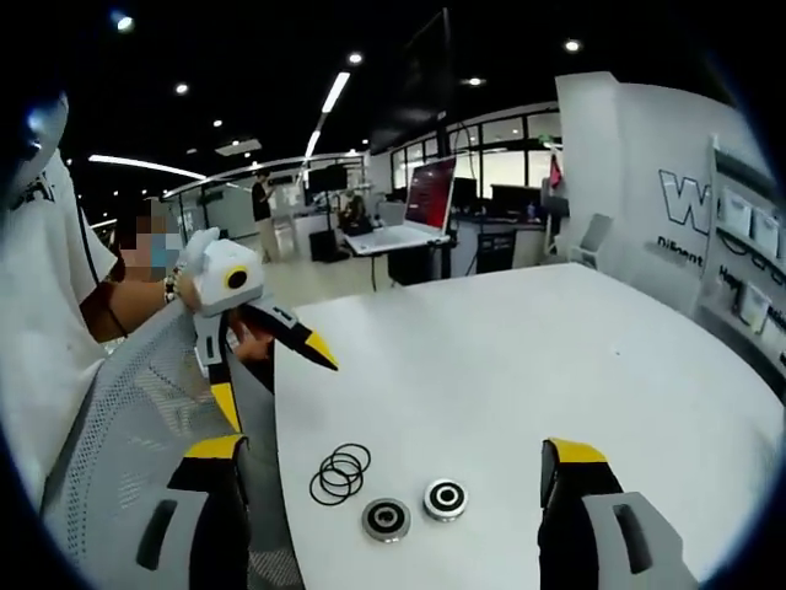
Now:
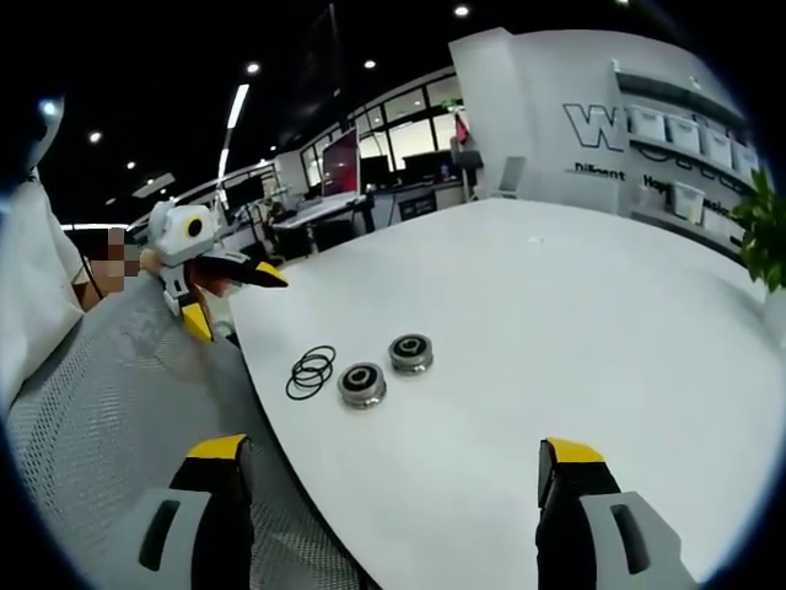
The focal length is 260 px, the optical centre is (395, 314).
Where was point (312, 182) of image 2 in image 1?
[397, 184]
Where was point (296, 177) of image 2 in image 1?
[382, 177]
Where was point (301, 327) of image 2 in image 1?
[343, 404]
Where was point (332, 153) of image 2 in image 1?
[423, 174]
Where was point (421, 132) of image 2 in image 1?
[514, 162]
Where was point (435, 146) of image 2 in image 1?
[525, 181]
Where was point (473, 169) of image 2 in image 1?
[559, 216]
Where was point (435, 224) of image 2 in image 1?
[510, 287]
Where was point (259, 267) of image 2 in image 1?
[309, 341]
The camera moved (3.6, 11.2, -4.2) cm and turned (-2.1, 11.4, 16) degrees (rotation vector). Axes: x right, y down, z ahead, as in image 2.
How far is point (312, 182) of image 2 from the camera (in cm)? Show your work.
In image 1: (397, 184)
Lens distortion: too large to triangulate
Depth by eye ≈ 472.9 cm
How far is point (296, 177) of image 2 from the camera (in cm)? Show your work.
In image 1: (382, 177)
Lens distortion: too large to triangulate
Depth by eye ≈ 462.2 cm
